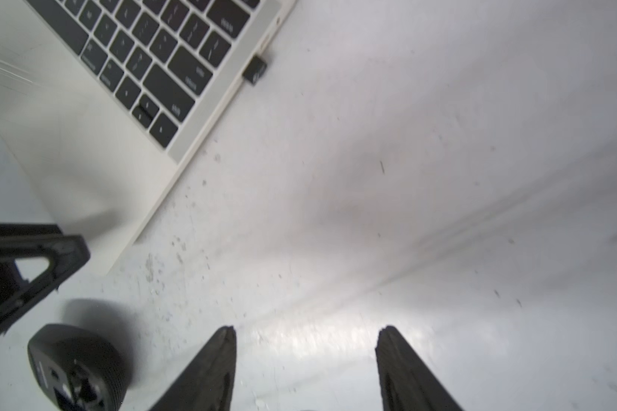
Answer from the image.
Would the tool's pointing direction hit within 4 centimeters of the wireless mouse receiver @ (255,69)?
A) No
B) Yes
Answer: A
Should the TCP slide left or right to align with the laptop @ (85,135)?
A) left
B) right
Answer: A
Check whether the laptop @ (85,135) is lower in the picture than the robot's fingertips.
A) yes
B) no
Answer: B
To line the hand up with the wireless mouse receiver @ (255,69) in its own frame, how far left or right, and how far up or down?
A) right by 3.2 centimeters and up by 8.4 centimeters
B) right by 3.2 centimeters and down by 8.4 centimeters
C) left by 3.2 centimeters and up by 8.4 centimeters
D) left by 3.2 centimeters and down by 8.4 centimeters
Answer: C
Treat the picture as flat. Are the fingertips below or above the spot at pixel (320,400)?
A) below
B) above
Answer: B
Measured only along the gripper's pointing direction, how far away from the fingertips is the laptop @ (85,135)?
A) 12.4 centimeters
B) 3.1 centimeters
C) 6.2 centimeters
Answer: A
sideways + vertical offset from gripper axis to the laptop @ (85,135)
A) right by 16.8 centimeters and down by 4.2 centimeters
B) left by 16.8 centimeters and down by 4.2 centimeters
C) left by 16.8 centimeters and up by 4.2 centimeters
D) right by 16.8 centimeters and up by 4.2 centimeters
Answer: C
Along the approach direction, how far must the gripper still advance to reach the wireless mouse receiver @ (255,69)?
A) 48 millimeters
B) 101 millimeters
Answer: B
